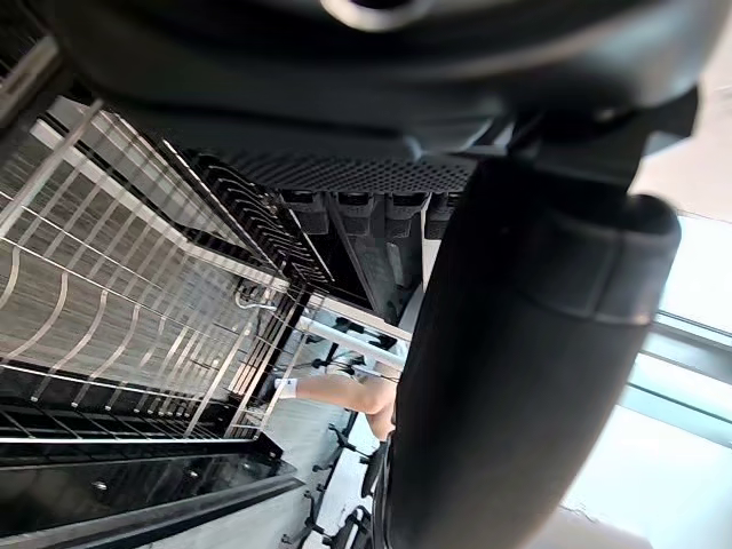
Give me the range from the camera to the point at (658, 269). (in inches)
~2 inches.

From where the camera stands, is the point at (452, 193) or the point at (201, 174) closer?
The point at (452, 193).

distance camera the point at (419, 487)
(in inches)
~3 inches.

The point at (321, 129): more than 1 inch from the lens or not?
Yes.

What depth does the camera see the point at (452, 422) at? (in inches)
~2 inches.

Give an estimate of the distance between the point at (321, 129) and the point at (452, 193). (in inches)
~2 inches.

